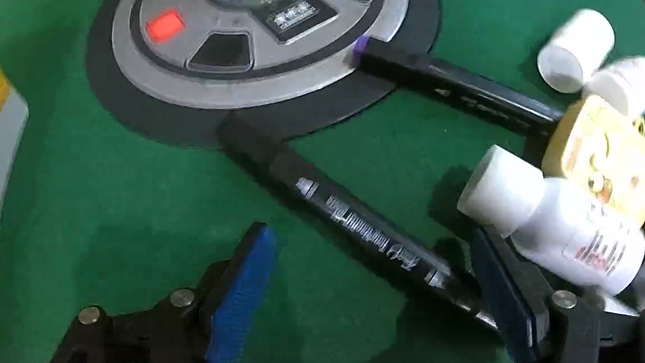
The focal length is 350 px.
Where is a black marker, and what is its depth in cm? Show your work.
Pixel: (395, 250)
Opposite edges: (349, 239), (371, 209)
Size in pixels = sqrt((371 - 349)**2 + (239 - 209)**2) = 37 px
Physical size ~ 1.3 cm
Depth = focal length * physical size / size in pixels = 350 * 1.3 / 37 = 12.3 cm
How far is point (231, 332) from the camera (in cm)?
7.2
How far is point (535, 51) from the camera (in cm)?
20.4
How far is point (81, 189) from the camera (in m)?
0.12
